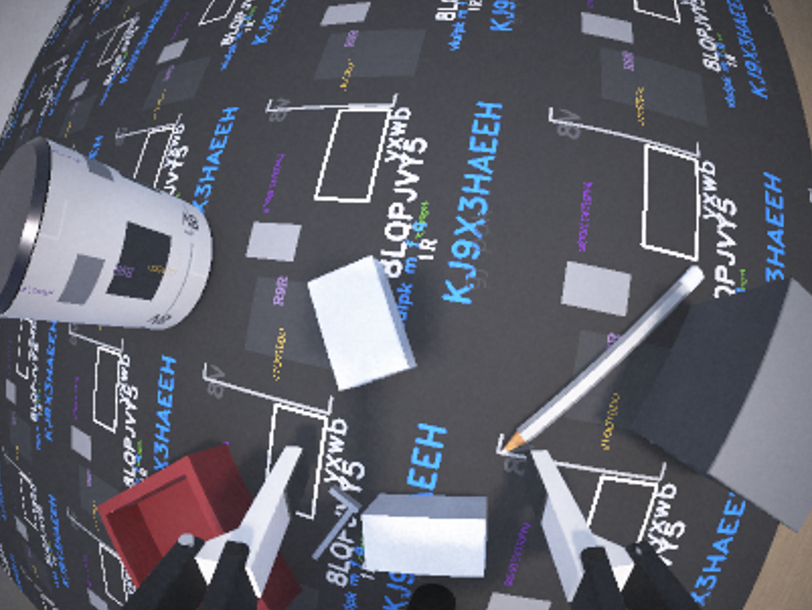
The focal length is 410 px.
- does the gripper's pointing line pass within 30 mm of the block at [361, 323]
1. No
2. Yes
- 1
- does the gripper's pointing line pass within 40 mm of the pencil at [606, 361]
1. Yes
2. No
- 2
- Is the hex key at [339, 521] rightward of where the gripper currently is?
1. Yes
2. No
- 2
